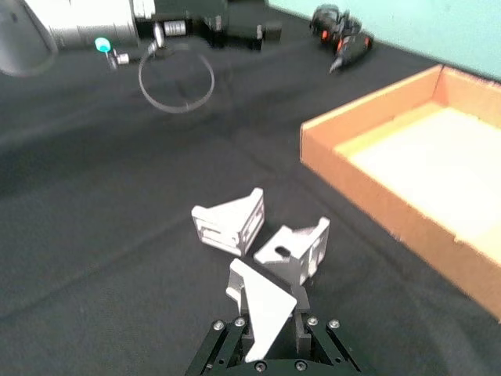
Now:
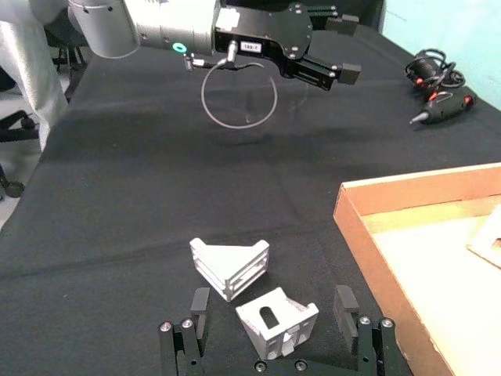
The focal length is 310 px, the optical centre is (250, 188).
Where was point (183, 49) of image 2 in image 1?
[107, 47]
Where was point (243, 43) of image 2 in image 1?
[166, 24]
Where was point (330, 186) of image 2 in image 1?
[288, 137]
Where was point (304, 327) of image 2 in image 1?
[322, 242]
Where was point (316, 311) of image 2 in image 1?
[327, 223]
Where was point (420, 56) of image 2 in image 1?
[318, 11]
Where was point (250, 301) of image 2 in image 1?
[263, 247]
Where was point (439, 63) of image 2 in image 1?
[335, 15]
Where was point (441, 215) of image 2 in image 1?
[383, 132]
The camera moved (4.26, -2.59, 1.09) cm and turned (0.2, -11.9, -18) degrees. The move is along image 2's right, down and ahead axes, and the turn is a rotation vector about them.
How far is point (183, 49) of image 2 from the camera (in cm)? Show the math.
Same point in image 1: (107, 47)
Lens distortion: small
Without the rotation = (107, 47) rotated by (-0.2, 11.9, 18) degrees = (225, 30)
Parallax in x = 225 - 183 = 42 px
Pixels from centre = 225 - 250 = -25 px
Depth = (focal length * move right - pixels from centre * move ahead) / parallax = (310 * 4.26 - (-25) * 1.09) / 42 = (1320.6 - (-27.25)) / 42 = 1347.85 / 42 = 32.1 cm
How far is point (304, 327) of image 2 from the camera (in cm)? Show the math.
Same point in image 1: (322, 242)
Lens distortion: small
Without the rotation = (322, 242) rotated by (-0.2, 11.9, 18) degrees = (371, 278)
Parallax in x = 371 - 304 = 67 px
Pixels from centre = 371 - 250 = 121 px
Depth = (focal length * move right - pixels from centre * move ahead) / parallax = (310 * 4.26 - 121 * 1.09) / 67 = (1320.6 - 131.89) / 67 = 1188.71 / 67 = 17.7 cm
